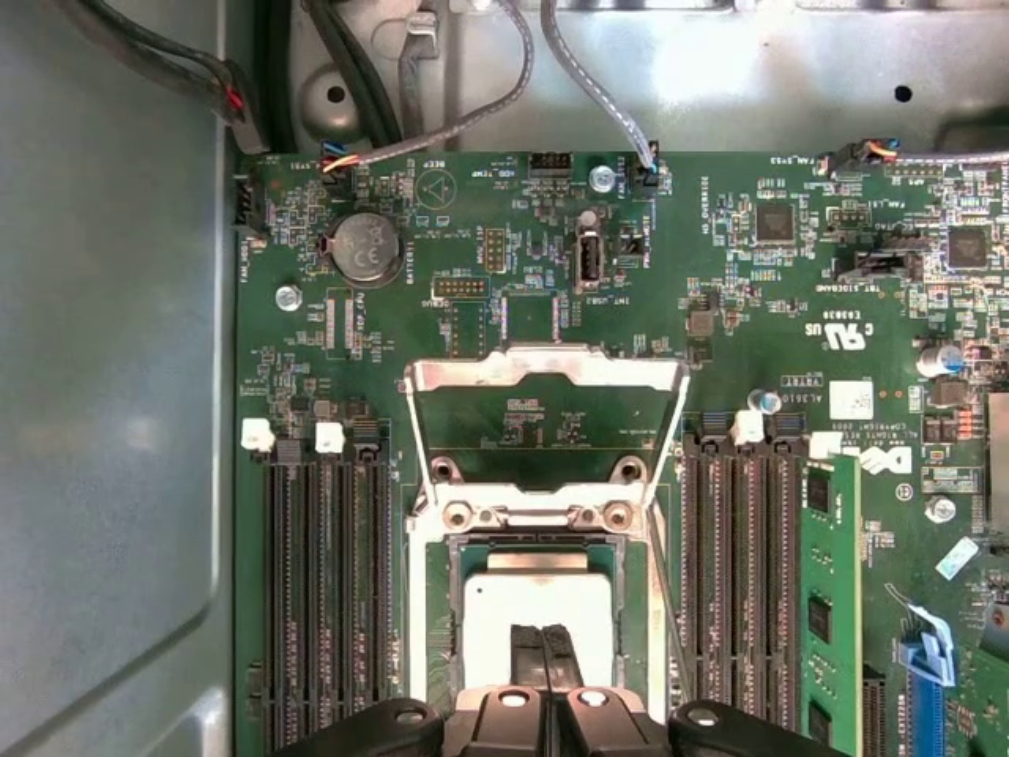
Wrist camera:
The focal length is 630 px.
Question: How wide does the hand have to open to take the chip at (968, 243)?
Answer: About 1.2 centimeters

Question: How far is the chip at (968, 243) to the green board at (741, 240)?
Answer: About 6.8 centimeters

